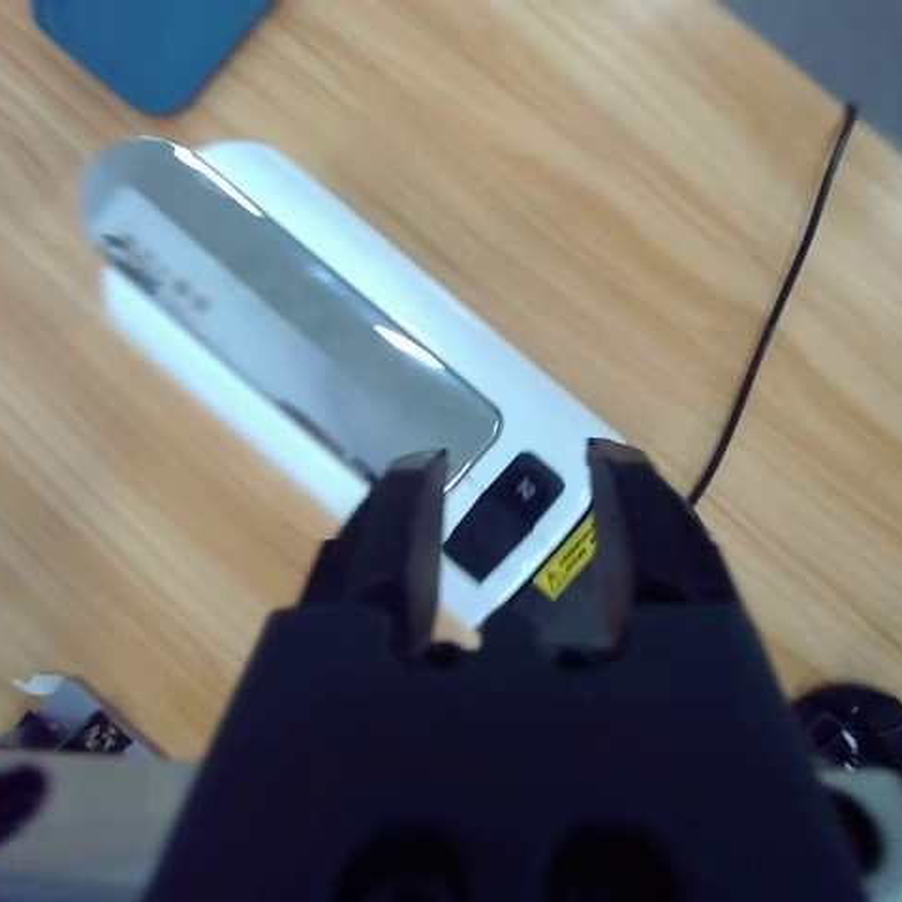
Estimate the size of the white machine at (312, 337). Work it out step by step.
Physical size ≈ 20.6 cm
Endpoints: (98, 158), (557, 543)
Apparent size = √((557 - 98)² + (543 - 158)²) = 599 px
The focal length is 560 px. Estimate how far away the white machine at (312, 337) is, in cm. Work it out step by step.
Distance from the camera = focal length · physical size / apparent size = 560 · 20.6 / 599 = 19.3 cm
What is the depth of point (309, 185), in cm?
21.0
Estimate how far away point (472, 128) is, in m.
0.407
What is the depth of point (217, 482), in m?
0.419
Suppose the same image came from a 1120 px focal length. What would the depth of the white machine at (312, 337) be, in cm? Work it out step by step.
Distance from the camera = focal length · physical size / apparent size = 1120 · 20.6 / 599 = 38.5 cm
